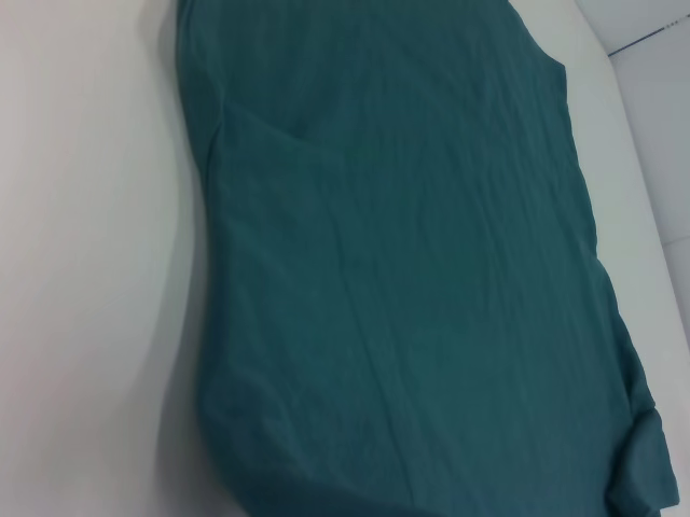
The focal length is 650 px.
Depth to pixel <368, 462>, please. Use centimeters.
26.5 cm.
Work out how far pixel <413, 283> is from the camera's viewpoint. Use centimeters.
34.3 cm.
Say how much deeper pixel <604, 435> sits than pixel <313, 136>. Use centimeters.
18.9 cm.
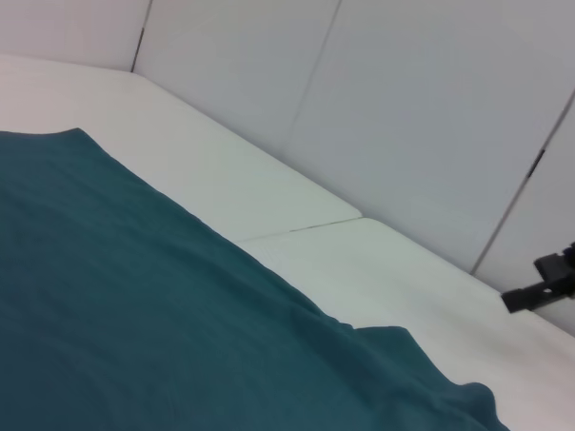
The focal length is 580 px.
Depth to pixel <485, 85>, please. Use centimeters.
82.9 cm.
Work out how far pixel <17, 221> is from the camera's viewpoint. Use centimeters.
50.1 cm.
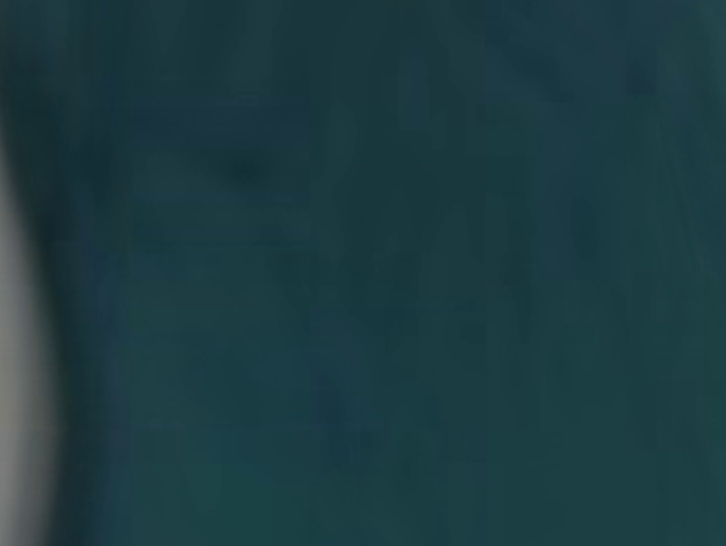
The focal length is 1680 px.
Depth to pixel <381, 139>, please. Use centimeters.
43.4 cm.
Work out how far pixel <106, 225> is from the camera's viewpoint. Use centimeters.
32.4 cm.
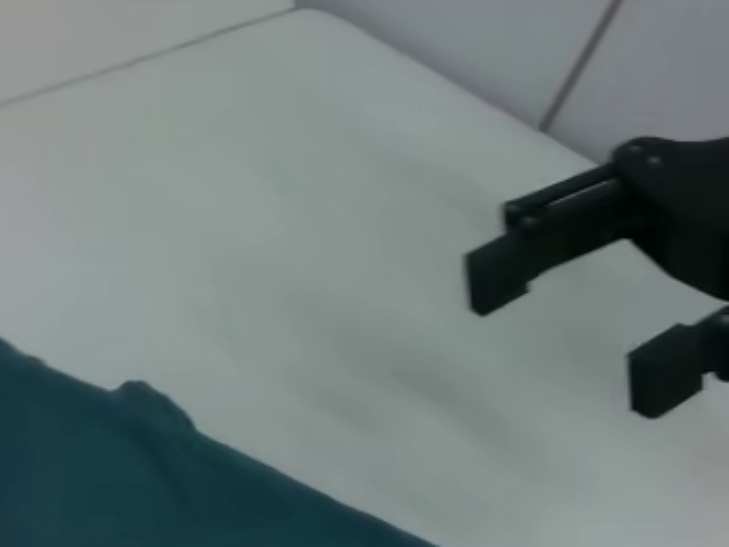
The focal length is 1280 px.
Depth to pixel <296, 216>, please. Use centimeters.
61.9 cm.
Work out how far pixel <356, 157> is from the camera's viewpoint. Use centimeters.
70.7 cm.
